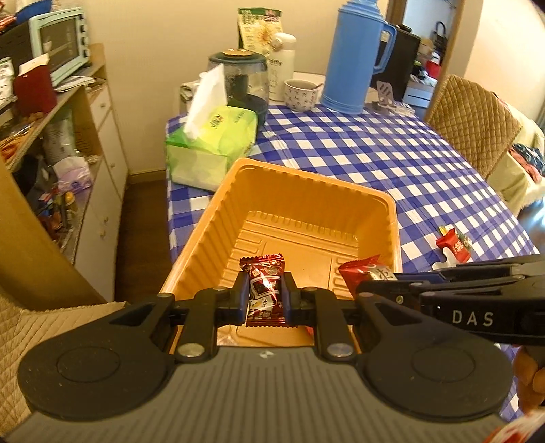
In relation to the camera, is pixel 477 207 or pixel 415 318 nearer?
pixel 415 318

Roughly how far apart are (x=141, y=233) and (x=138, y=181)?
414 mm

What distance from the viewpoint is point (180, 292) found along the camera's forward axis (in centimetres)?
20.5

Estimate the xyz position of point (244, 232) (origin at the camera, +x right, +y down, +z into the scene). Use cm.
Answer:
(-2.7, 2.1, 32.5)

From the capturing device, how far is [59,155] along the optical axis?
0.746 metres

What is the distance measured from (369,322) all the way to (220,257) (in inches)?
8.64

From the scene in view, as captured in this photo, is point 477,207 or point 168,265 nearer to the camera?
point 477,207

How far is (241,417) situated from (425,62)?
5.162 m

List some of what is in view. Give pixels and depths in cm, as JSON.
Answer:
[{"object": "dark red foil candy packet", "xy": [263, 290], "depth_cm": 14.5}, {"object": "orange ribbed plastic tray", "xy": [217, 218], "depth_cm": 26.5}]

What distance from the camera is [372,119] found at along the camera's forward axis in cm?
63.1

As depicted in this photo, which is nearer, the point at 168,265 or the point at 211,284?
the point at 211,284

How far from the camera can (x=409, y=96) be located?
9.455 feet

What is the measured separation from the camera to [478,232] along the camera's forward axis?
0.372 meters

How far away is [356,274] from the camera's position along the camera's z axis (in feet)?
0.556

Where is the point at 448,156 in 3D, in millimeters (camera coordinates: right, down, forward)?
(511, -165, 563)

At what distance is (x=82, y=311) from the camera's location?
1.645ft

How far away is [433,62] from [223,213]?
198.59 inches

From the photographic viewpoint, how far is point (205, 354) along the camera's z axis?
5.6 centimetres
